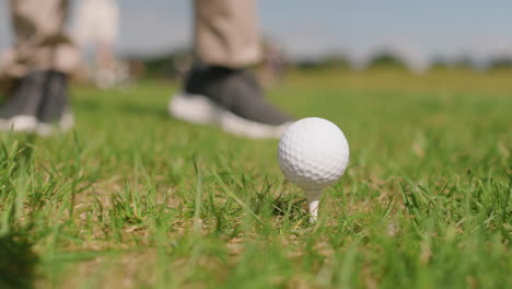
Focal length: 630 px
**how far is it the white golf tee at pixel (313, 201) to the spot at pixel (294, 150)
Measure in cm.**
3.2

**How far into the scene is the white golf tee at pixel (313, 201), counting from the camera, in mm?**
372

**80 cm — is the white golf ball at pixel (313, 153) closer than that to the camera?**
Yes

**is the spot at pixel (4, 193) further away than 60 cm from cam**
No

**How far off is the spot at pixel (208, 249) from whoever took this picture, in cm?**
32.3

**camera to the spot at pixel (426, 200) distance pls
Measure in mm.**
373

